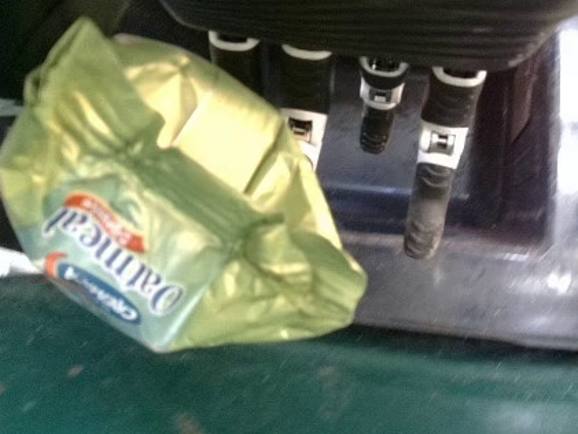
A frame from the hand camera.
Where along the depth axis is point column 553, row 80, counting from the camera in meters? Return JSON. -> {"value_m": 0.191}
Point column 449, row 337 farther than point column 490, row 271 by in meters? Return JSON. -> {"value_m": 0.030}
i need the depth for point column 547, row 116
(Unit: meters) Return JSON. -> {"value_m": 0.196}
